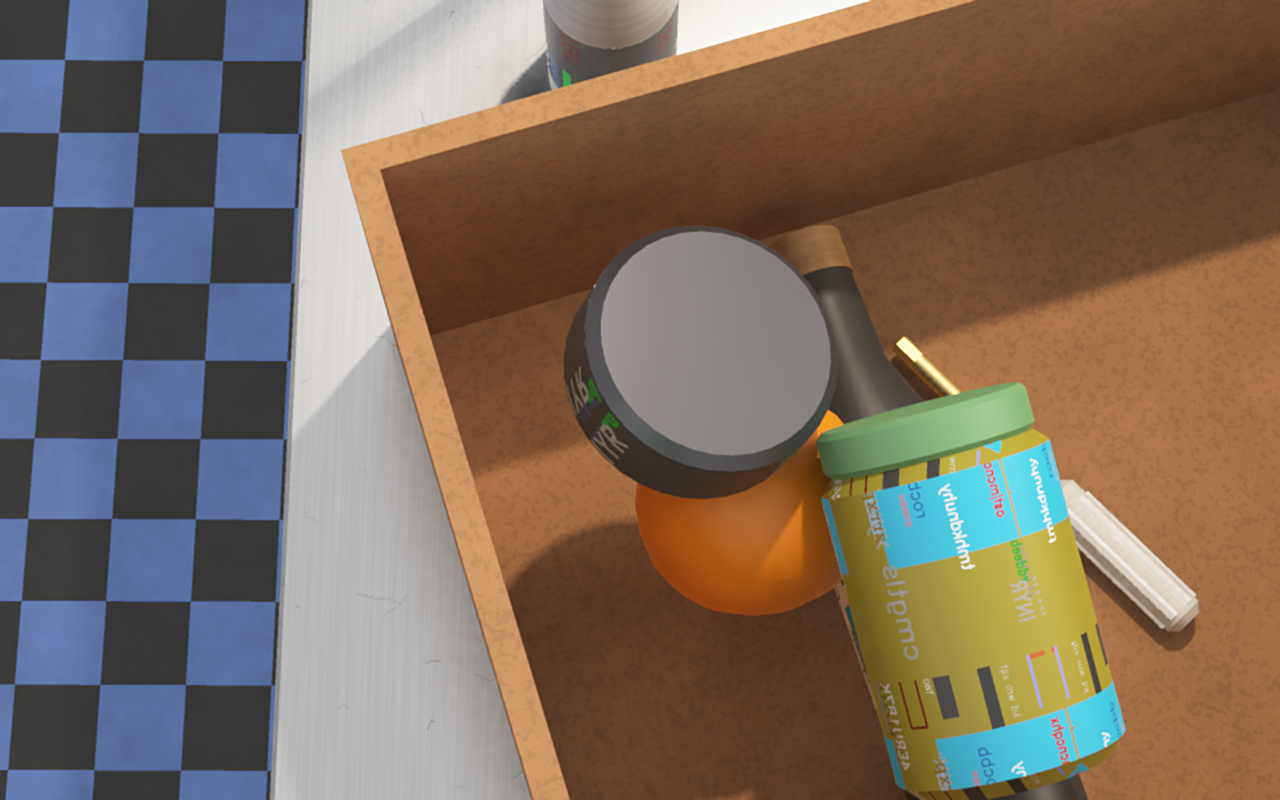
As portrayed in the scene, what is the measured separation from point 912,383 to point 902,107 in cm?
11.9

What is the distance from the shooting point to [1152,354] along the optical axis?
3.128ft

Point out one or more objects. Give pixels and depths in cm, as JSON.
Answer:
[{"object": "jar", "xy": [969, 596], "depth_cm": 76.6}, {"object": "screwdriver", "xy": [1095, 529], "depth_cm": 91.5}]

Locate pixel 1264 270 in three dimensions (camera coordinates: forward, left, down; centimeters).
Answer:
(96.4, -24.3, -5.0)

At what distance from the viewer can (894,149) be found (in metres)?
0.920

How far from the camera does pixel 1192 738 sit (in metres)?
0.909

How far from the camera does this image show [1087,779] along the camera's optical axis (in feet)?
2.966

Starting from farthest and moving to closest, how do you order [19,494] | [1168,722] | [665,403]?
[19,494]
[1168,722]
[665,403]

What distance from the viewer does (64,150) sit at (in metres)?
1.781

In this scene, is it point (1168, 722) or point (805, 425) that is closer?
point (805, 425)

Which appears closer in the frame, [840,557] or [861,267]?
[840,557]

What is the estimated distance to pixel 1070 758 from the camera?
76.9 centimetres

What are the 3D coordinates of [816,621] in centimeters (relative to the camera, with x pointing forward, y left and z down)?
(92.2, -6.6, 8.2)

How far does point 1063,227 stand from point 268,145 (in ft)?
3.047

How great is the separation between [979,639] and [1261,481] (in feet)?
0.722

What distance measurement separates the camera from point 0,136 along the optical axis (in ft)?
5.854

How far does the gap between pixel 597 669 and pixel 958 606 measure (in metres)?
0.192

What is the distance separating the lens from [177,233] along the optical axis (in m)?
1.762
